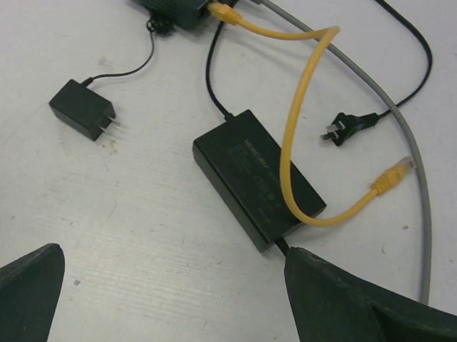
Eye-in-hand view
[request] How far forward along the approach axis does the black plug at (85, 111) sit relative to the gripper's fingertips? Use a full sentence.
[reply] The along-axis distance from the fingertips to the black plug at (85, 111) works out to 7.9 inches.
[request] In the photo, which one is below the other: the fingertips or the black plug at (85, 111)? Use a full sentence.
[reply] The fingertips appear below the black plug at (85, 111) in the photo.
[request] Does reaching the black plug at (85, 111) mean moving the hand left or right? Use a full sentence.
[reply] Aligning the TCP with the black plug at (85, 111) requires a shift to the left.
